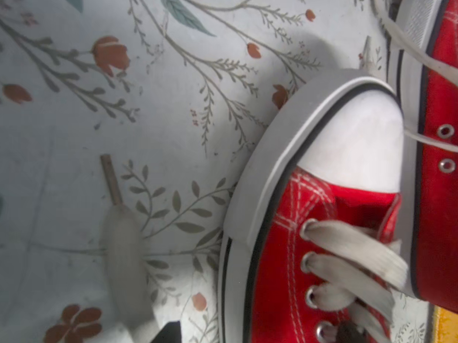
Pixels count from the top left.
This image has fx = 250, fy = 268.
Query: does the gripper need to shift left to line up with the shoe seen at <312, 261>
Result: No
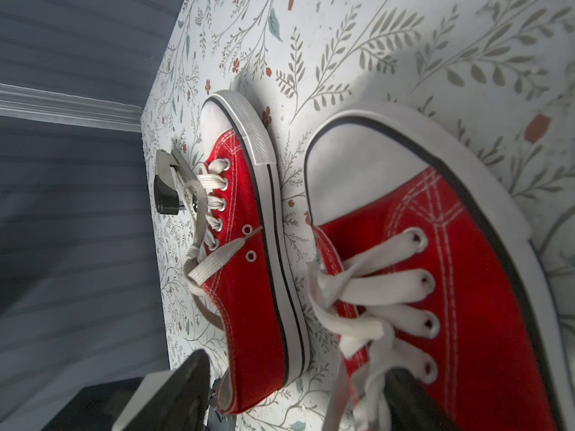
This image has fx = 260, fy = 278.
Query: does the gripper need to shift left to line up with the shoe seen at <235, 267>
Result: Yes
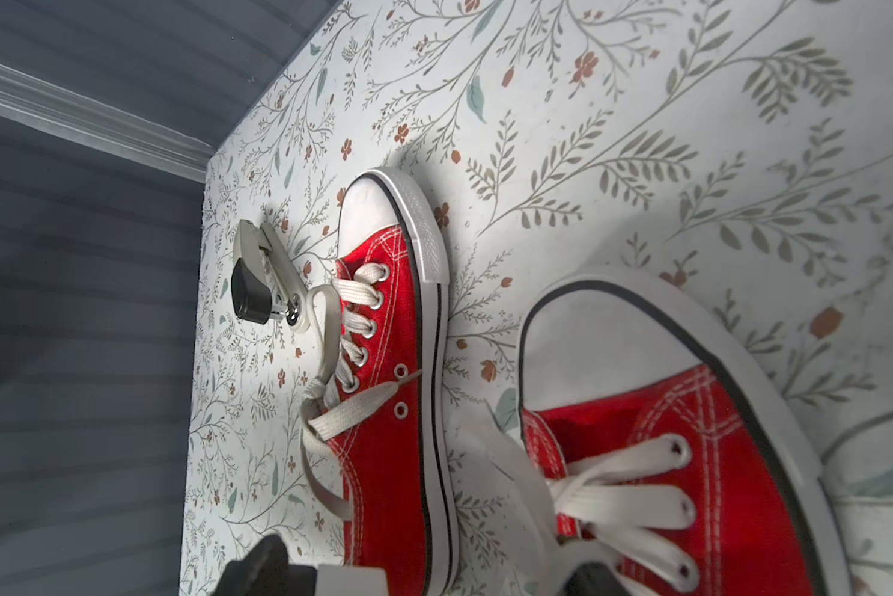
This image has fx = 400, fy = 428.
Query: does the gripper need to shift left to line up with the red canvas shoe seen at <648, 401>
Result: No
